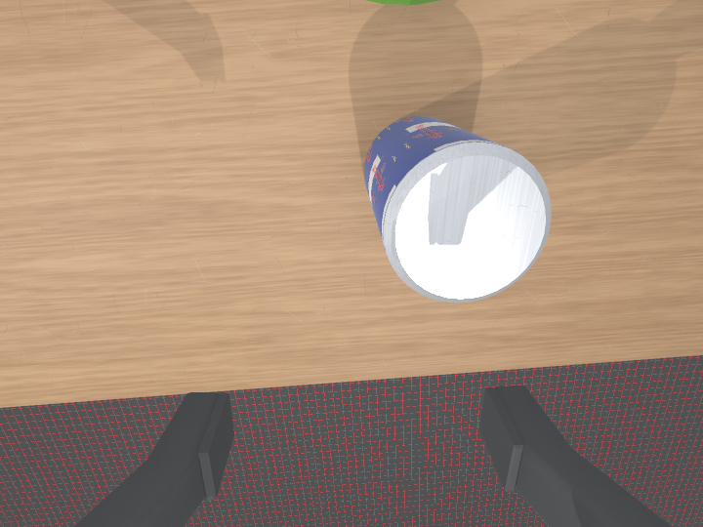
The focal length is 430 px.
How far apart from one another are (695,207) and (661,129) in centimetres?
6.5

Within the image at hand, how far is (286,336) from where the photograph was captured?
323 mm

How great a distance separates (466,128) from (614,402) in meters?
1.506

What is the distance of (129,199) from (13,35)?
0.339 ft

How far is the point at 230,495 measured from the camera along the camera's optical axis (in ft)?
4.996

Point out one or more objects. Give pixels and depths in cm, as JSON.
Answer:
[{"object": "can", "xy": [455, 209], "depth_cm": 16.1}]

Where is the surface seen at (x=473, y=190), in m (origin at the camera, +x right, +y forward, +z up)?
(0.045, 0.158, 0.027)

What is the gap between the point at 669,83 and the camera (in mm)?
262

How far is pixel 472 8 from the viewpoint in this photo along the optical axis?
0.793 feet

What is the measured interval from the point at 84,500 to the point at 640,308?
182.8 cm

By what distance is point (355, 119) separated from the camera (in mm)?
263

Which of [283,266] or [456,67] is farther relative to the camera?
[283,266]

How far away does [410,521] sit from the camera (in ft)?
5.303

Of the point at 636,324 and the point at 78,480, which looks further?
the point at 78,480

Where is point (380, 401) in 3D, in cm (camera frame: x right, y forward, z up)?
(9.2, 138.2, -44.4)

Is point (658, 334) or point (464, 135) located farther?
point (658, 334)

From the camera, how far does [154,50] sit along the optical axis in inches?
9.60

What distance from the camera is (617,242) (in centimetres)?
30.3
